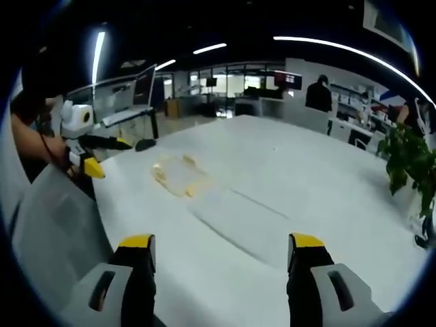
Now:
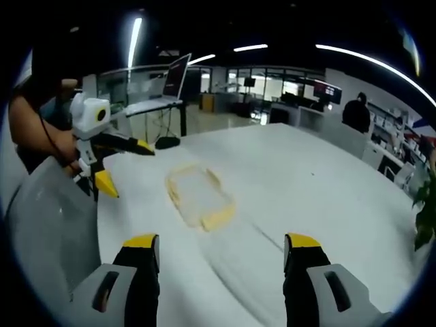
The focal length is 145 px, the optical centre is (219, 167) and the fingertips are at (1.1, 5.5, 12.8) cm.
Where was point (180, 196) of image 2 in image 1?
[166, 178]
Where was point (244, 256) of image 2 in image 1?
[228, 210]
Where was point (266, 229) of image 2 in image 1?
[243, 191]
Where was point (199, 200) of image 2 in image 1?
[181, 178]
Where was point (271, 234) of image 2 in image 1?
[248, 193]
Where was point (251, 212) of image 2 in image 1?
[227, 180]
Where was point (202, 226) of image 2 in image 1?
[187, 194]
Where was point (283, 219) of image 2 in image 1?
[258, 185]
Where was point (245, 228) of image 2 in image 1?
[224, 192]
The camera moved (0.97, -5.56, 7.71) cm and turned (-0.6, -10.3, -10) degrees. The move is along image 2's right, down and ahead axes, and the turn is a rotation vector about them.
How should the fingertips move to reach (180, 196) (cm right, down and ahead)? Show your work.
Match in image 1: (166, 178)
Lens distortion: small
Without the rotation = (166, 178) rotated by (0.6, 10.3, 10) degrees = (193, 169)
Disparity in y = 169 − 196 = -27 px
Pixels from centre = 169 − 167 = 2 px
Depth = (focal length × move down − pixels from centre × move ahead) ÷ disparity = (145 × (-5.56) − 2 × 7.71) ÷ (-27) = (-806.2 − 15.42) ÷ (-27) = -821.62 ÷ (-27) = 30.4 cm
Right of the camera ≈ -8.5 cm
Down from the camera ≈ 6.3 cm
From the fingertips = (right, down, depth) − fingertips = (-8.5, 6.3, 30.4) − (1.1, 5.5, 12.8) = (-9.6, 0.8, 17.6) cm
Between the fingers? no
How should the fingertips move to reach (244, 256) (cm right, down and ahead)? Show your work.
Match in image 1: (228, 210)
Lens distortion: too large to triangulate
Depth ≈ 19.3 cm
Right of the camera ≈ 3.9 cm
Down from the camera ≈ 13.9 cm
From the fingertips = (right, down, depth) − fingertips = (3.9, 13.9, 19.3) − (1.1, 5.5, 12.8) = (2.8, 8.4, 6.5) cm
Between the fingers? no
